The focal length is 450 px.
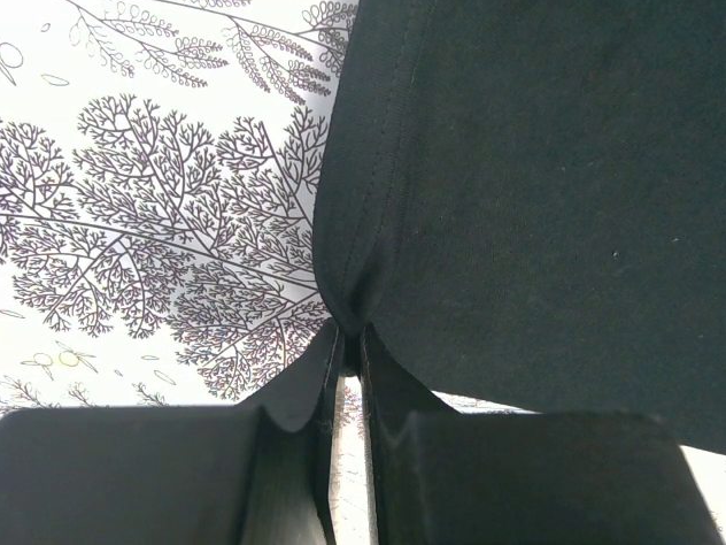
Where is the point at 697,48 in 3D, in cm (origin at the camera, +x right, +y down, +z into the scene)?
(8.5, -5.6, 11.5)

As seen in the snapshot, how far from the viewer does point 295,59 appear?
11.4 centimetres

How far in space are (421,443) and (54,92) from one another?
0.421 ft

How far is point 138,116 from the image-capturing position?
11.8 centimetres

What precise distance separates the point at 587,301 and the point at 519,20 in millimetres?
89

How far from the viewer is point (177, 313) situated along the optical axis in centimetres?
14.8

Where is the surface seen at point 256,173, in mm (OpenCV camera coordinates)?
(-30, -28, 127)

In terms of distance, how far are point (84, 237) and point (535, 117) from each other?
0.135 metres

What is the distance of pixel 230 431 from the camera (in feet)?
0.131

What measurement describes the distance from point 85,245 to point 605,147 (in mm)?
155

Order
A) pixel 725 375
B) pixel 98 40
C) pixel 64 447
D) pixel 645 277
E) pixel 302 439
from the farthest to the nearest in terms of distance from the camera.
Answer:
1. pixel 725 375
2. pixel 645 277
3. pixel 98 40
4. pixel 302 439
5. pixel 64 447

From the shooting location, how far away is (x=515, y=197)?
5.18 inches

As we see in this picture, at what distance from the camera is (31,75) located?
0.367ft

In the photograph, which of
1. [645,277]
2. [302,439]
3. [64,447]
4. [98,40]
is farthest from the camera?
[645,277]

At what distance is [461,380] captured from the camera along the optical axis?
0.165m

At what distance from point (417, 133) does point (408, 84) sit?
1.3 cm

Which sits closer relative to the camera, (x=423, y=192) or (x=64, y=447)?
(x=64, y=447)

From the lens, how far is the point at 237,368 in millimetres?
160

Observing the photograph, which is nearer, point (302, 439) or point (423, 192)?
point (302, 439)

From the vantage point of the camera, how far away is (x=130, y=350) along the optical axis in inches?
6.07

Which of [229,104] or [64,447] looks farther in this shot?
[229,104]

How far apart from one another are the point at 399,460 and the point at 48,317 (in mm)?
148

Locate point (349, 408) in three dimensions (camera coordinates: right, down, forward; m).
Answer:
(-0.005, 0.052, 0.172)
